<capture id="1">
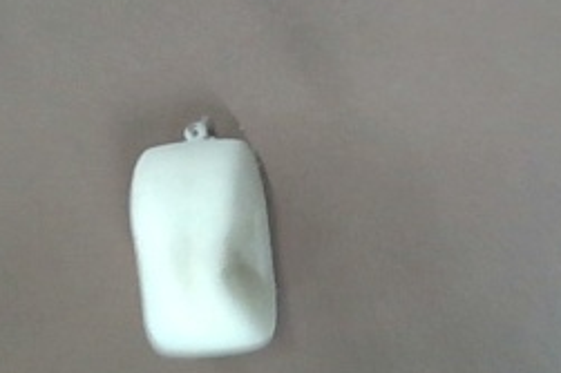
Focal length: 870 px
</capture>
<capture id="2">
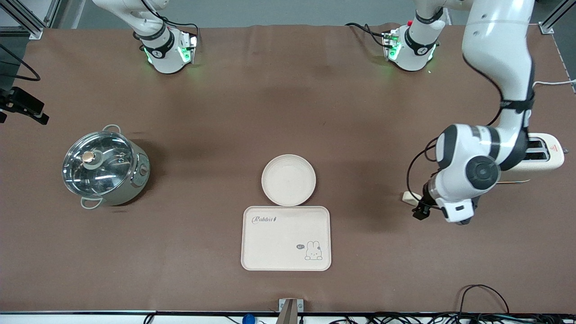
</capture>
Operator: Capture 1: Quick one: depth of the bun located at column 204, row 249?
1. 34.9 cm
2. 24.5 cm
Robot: 2. 24.5 cm
